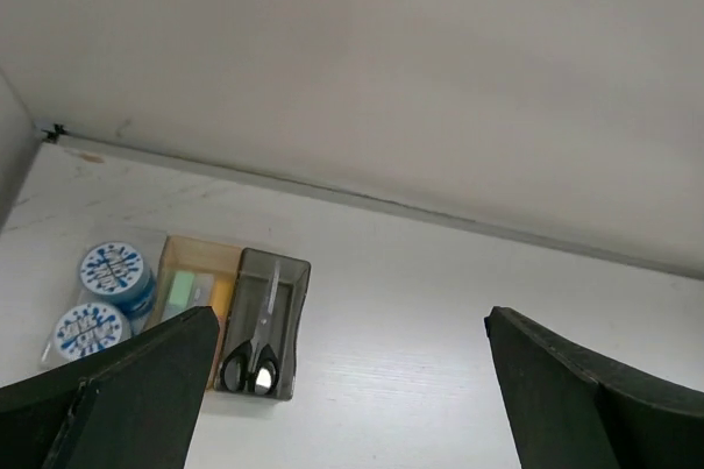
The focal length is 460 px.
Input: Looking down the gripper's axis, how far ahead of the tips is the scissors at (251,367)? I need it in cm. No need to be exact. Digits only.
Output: 15
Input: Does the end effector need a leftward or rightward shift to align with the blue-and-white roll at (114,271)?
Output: left
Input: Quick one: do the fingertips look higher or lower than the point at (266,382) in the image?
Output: higher
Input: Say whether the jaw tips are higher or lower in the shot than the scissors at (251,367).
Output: higher
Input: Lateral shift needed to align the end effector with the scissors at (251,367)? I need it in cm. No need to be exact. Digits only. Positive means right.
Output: -12
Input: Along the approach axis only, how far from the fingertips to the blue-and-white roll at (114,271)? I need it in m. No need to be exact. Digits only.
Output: 0.20
